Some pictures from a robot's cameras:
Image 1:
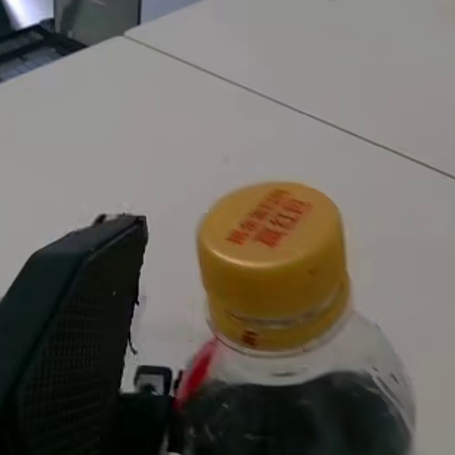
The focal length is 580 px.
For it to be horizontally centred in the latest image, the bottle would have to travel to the left.
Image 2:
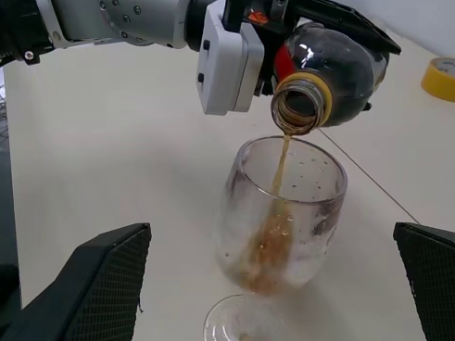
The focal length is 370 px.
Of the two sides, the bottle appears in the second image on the right.
